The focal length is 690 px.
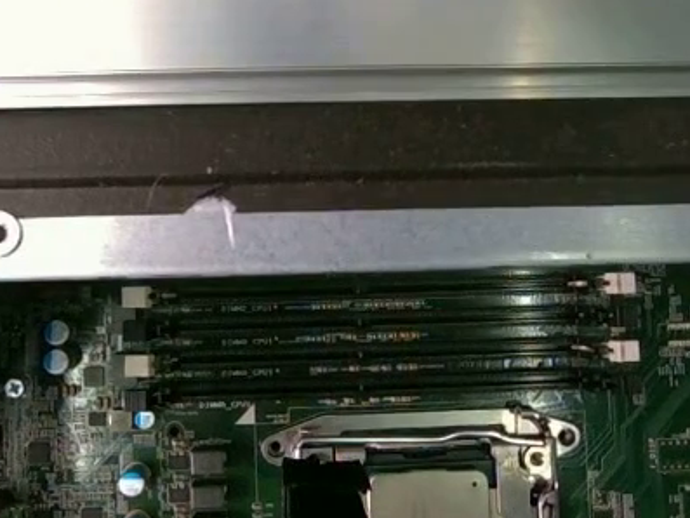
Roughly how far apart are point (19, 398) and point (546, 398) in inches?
6.67

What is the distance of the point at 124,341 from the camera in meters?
0.21

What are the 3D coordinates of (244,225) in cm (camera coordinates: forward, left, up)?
(7.4, 1.1, 0.4)

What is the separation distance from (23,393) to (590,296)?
0.18 meters

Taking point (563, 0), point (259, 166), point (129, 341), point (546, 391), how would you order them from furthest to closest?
point (563, 0)
point (546, 391)
point (129, 341)
point (259, 166)

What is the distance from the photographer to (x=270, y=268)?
0.07 meters

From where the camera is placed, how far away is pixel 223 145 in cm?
7.3

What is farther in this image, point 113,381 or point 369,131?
point 113,381

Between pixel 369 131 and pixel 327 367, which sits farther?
pixel 327 367

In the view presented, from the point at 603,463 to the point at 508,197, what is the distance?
18.5 cm

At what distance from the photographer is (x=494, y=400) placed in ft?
0.75

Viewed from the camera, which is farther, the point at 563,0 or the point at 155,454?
the point at 563,0

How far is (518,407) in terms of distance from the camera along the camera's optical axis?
8.97 inches

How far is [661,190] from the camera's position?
8.0 centimetres

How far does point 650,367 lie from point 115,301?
0.580ft

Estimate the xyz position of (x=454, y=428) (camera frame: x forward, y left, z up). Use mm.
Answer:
(225, -34, -54)

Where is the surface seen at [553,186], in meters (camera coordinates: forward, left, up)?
(0.078, -0.023, 0.008)

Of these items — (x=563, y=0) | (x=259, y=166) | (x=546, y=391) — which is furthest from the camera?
(x=563, y=0)

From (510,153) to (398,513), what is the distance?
16.7cm

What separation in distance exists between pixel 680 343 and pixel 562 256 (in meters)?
0.18

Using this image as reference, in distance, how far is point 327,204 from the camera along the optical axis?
75 mm

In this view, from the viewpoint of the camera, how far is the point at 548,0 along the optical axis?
0.855ft

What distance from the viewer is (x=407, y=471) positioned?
0.22 metres
